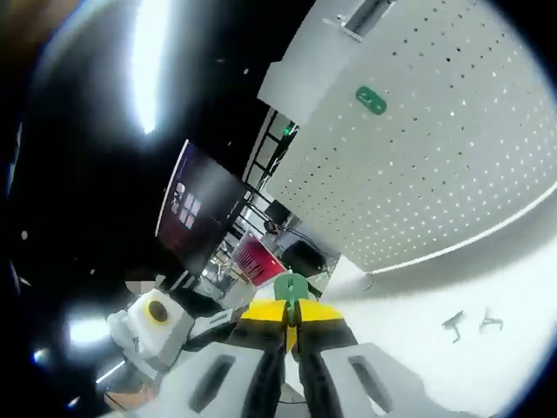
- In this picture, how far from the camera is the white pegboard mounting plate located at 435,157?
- It's roughly 191 millimetres from the lens.
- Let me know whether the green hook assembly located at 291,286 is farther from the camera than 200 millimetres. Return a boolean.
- False
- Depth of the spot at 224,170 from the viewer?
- Maybe 608 millimetres.
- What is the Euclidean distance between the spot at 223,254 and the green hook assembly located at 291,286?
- approx 5210 millimetres
